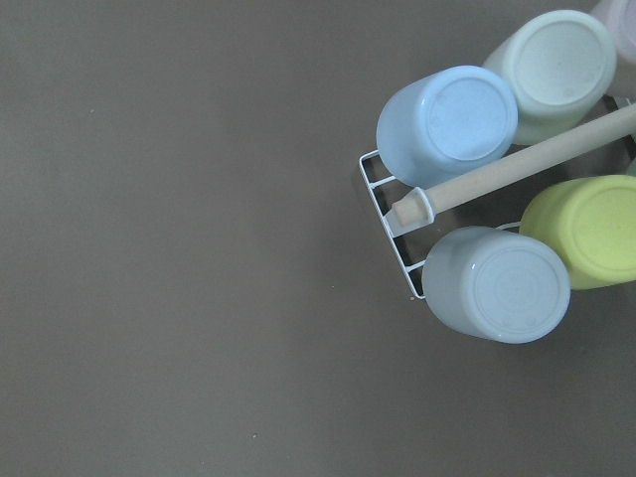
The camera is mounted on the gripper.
what depth is the point at (3, 353) at -> It's 16.4 inches away.
i need the depth for the point at (238, 453) -> The camera is 15.8 inches from the point at (238, 453).
Depth estimate for the point at (244, 147), please. -> The point at (244, 147) sits about 16.3 inches away.
Would the point at (589, 374) be more than 10 inches from the camera in this shot? (Y/N) -> Y
Estimate depth: the point at (606, 342). -> Estimated at 15.3 inches.
